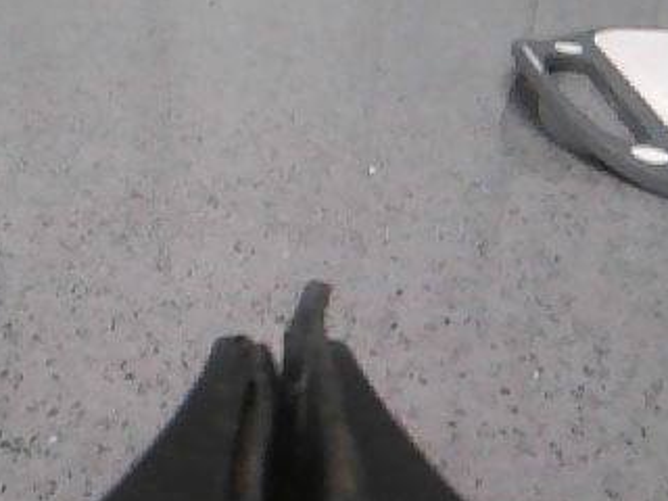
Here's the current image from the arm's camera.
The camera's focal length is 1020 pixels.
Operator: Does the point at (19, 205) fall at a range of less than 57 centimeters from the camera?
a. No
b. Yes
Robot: b.
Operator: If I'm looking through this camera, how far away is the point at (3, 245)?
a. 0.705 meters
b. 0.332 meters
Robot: b.
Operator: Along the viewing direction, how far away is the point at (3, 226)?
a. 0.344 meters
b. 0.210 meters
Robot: a.
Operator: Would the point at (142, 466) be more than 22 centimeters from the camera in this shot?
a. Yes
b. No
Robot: b.
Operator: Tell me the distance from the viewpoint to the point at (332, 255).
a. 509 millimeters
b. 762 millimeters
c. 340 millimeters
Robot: c.
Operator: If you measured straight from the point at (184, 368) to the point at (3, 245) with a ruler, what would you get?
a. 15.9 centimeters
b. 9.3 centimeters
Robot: b.
